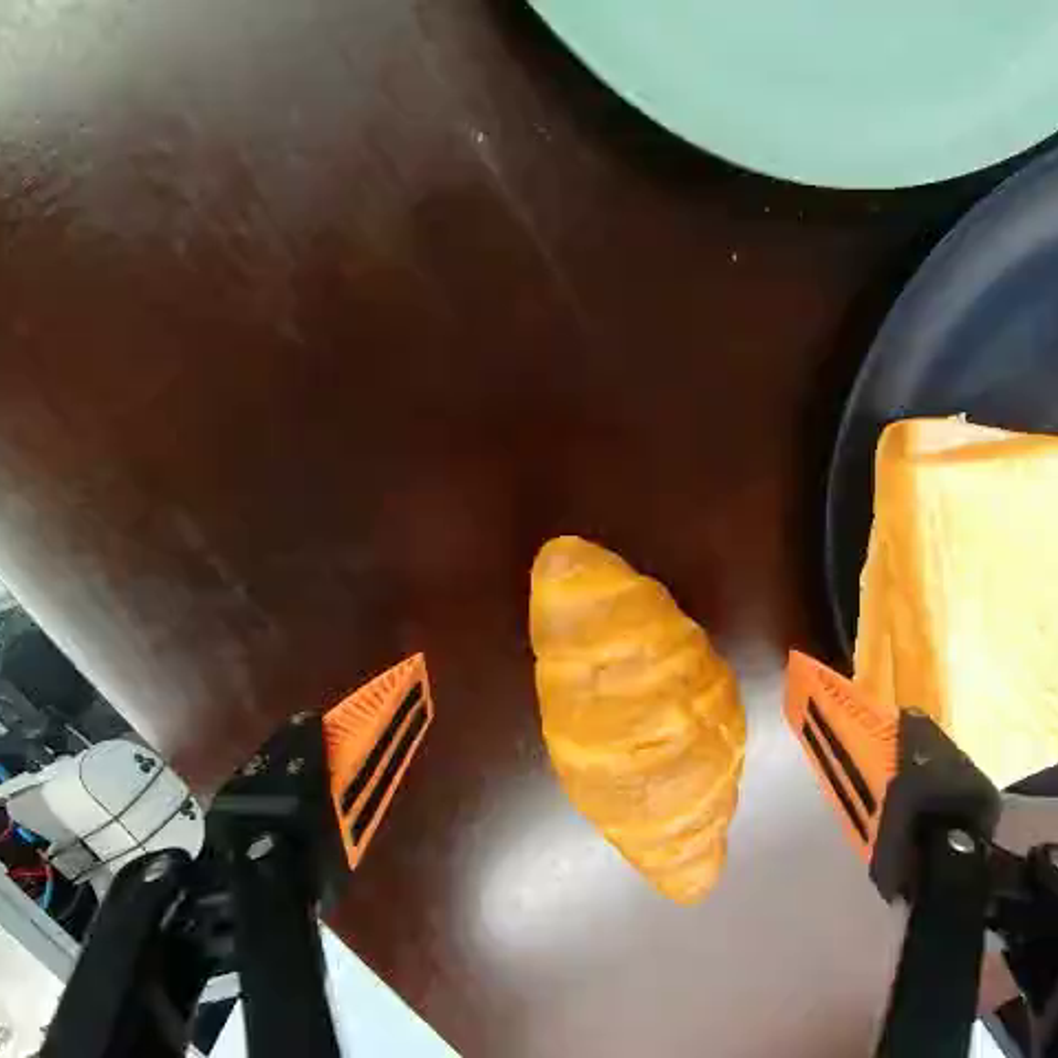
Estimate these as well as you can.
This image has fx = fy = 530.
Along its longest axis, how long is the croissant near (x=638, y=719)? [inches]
Roughly 4.7 in.
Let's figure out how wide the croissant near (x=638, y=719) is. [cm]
Roughly 6.6 cm.
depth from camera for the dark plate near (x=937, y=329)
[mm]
Roughly 177 mm.
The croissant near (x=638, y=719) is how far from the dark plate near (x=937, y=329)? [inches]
Roughly 6.4 in.
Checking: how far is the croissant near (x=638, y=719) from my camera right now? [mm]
Roughly 158 mm.
